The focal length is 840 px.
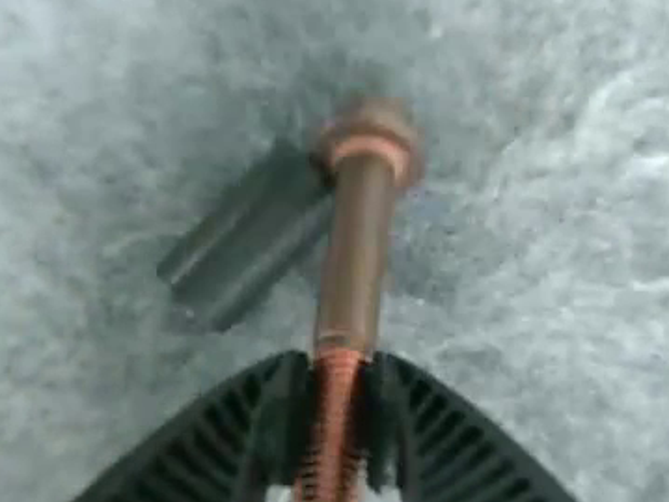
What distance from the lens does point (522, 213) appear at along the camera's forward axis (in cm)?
16.4

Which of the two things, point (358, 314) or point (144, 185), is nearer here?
point (358, 314)

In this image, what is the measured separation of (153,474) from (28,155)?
0.098m

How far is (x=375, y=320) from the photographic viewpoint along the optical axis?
0.133 metres

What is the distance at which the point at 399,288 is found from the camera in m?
0.164

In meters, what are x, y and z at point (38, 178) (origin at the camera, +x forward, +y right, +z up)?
(0.175, -0.060, 0.015)

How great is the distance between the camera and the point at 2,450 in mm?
167

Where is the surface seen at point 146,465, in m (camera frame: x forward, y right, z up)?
(0.099, -0.021, -0.025)

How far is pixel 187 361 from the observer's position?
166mm

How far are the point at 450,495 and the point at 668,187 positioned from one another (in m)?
0.092

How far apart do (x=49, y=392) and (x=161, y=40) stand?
74 millimetres

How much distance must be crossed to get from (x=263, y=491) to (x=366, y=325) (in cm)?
3.1

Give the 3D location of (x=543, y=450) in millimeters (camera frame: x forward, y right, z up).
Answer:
(157, 39, -37)

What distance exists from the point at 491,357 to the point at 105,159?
0.087 meters

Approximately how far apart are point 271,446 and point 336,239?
0.127ft

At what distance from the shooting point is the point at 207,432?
0.107 m

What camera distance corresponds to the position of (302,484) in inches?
4.68

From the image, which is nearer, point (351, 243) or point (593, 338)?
point (351, 243)

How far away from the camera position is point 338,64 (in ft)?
0.566

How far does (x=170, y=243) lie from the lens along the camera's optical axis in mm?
170

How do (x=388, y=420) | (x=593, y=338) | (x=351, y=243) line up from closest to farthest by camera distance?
(x=388, y=420) < (x=351, y=243) < (x=593, y=338)

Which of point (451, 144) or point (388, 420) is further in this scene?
point (451, 144)

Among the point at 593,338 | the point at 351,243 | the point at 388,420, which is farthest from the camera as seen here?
the point at 593,338
